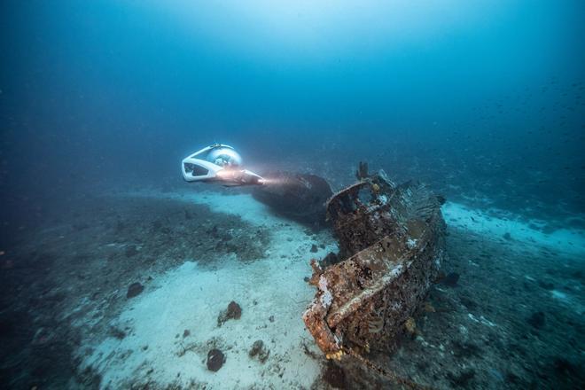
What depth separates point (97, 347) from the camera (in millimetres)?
5660

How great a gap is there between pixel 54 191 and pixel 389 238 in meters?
35.5

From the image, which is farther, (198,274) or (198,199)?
(198,199)

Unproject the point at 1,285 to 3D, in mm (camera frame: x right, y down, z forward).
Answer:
(-10917, 3406, 7938)

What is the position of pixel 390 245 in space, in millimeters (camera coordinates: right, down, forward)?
(1957, 1018, 4230)

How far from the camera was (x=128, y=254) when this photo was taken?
9.34 metres

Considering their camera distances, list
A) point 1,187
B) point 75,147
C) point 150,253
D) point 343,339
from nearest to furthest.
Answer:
point 343,339 → point 150,253 → point 1,187 → point 75,147

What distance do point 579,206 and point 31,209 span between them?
41722mm

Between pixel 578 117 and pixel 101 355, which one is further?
pixel 578 117

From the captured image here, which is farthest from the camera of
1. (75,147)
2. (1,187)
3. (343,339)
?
(75,147)

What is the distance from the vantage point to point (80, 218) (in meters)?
15.1

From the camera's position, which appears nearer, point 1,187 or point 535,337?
point 535,337

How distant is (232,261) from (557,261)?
13807 millimetres

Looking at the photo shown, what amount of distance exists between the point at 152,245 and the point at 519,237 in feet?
62.0

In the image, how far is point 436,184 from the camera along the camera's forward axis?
17609 millimetres

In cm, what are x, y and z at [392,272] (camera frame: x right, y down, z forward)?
(176, 137, 374)

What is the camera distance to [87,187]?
25.8 m

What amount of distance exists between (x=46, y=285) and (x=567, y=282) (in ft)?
62.6

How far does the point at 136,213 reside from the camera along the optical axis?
49.2 ft

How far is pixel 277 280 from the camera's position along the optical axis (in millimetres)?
7102

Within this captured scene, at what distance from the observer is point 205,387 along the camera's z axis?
445 cm

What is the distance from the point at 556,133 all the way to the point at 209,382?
134 ft

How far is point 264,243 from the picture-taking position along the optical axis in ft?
30.7
